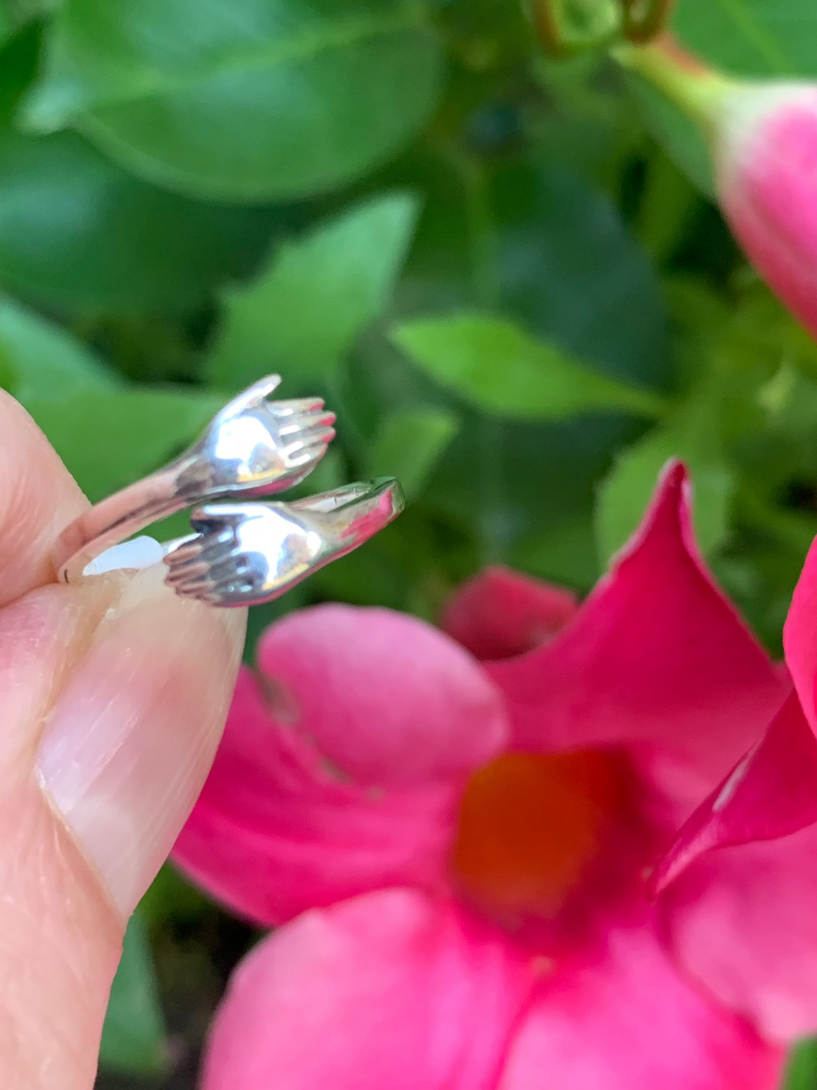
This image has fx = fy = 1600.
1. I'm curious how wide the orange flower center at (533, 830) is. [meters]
0.015 m
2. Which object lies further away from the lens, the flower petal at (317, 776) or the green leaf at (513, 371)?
the green leaf
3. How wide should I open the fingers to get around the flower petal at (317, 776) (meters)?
0.024 m
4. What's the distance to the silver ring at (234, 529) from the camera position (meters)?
0.093 m
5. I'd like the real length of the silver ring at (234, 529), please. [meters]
0.020 m
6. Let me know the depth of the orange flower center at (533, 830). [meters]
0.129 m
